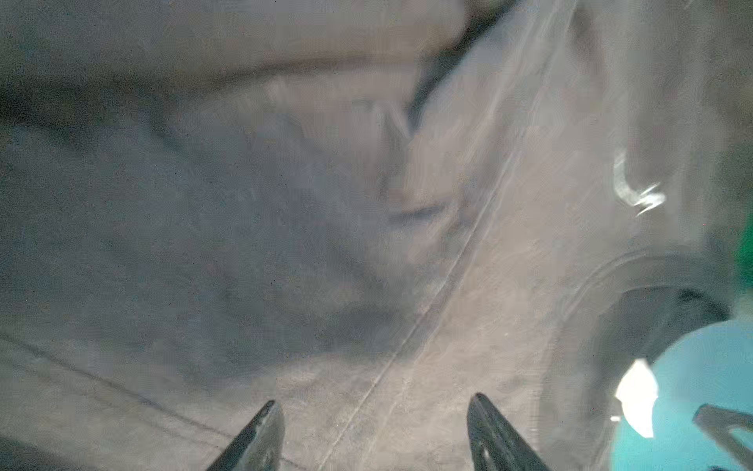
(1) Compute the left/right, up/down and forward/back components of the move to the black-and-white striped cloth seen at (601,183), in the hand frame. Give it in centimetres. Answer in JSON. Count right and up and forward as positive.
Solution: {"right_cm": null, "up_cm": null, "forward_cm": null}
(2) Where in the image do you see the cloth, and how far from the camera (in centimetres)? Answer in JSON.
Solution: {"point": [285, 244], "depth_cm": 12.0}
